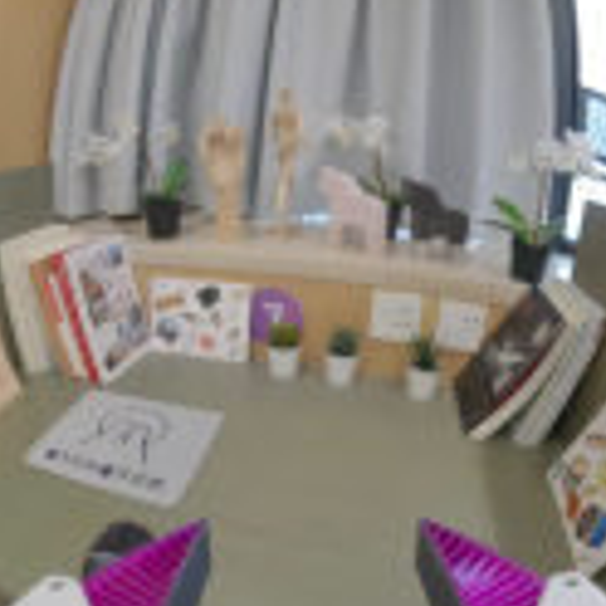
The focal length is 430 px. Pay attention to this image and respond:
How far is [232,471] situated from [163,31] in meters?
1.086

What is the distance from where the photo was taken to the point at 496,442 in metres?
0.600

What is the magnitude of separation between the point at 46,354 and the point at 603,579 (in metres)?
0.976

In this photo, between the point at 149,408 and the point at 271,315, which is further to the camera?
the point at 271,315

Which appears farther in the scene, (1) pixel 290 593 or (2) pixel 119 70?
(2) pixel 119 70

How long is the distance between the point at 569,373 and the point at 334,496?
1.270 feet

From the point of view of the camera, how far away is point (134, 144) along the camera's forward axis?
0.981 meters

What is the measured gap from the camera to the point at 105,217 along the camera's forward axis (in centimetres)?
115.4

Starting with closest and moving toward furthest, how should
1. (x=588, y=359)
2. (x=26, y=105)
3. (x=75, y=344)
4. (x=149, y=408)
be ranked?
(x=588, y=359), (x=149, y=408), (x=75, y=344), (x=26, y=105)

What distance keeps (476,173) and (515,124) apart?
18.9 cm

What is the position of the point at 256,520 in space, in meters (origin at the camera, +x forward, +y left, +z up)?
(0.446, 0.054, -0.248)

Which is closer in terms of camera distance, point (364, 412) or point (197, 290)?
point (364, 412)

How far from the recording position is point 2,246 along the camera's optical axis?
635mm

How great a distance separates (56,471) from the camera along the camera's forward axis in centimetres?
47.9

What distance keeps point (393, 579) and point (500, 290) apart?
52.0 cm

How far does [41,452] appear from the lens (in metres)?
0.510

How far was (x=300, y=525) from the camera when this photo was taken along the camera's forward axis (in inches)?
17.40

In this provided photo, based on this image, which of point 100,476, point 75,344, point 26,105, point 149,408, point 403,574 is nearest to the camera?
point 403,574

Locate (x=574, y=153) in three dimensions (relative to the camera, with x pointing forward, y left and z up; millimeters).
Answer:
(557, -433, 258)

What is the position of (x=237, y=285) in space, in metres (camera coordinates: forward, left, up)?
(0.782, 0.121, 0.033)

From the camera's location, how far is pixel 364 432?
61.7 cm

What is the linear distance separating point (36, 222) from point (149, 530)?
2.124ft

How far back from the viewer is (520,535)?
419 millimetres
